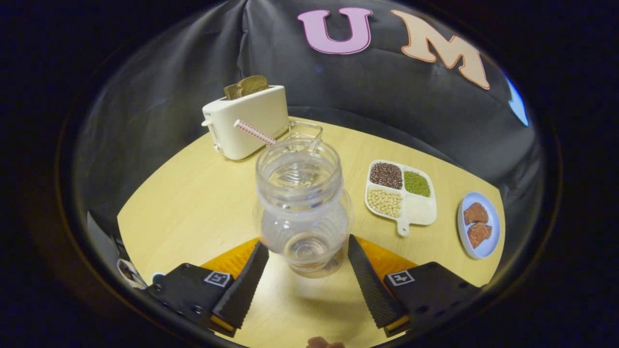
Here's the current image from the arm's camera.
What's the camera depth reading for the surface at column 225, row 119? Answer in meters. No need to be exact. about 0.28 metres
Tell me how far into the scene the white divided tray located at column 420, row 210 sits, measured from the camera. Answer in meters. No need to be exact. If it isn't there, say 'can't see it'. about 0.23 metres
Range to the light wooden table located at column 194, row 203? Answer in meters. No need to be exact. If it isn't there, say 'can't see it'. about 0.28 metres
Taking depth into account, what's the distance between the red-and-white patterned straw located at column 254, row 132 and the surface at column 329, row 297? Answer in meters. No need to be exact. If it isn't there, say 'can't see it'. about 0.29 metres
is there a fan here no
